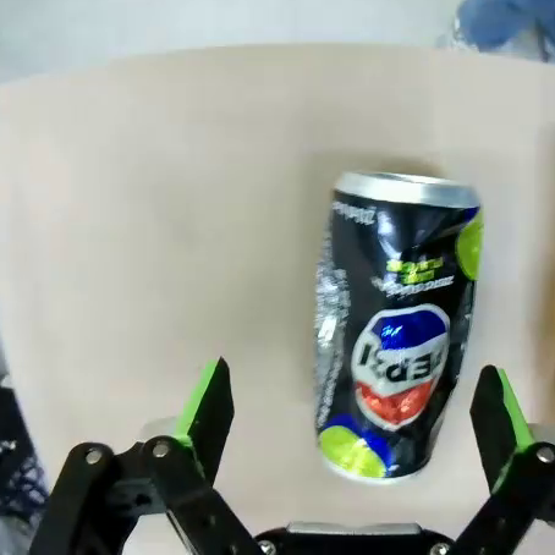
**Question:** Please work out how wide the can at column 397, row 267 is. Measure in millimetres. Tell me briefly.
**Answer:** Probably around 57 millimeters.

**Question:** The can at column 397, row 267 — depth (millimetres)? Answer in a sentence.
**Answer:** It's roughly 136 millimeters from the lens.

